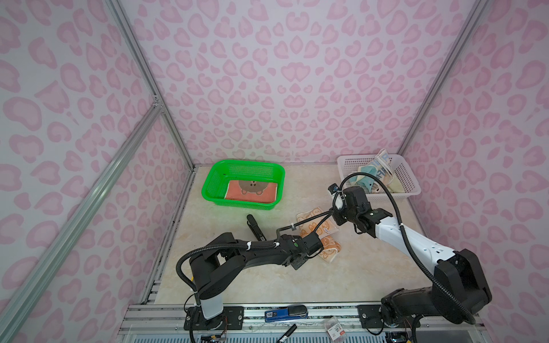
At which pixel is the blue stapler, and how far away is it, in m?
(291, 311), 0.717 m
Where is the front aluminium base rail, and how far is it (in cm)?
(336, 320), 72.9 cm
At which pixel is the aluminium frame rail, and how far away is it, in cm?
(159, 107), 91.5 cm
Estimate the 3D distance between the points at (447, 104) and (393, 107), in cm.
20.1
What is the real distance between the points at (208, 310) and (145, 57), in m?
0.94
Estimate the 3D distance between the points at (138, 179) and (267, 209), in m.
0.54
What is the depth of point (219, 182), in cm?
112.4
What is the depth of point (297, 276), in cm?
84.3
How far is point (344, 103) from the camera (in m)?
0.99
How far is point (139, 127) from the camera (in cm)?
81.6
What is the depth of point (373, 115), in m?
1.03
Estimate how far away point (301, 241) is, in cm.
69.3
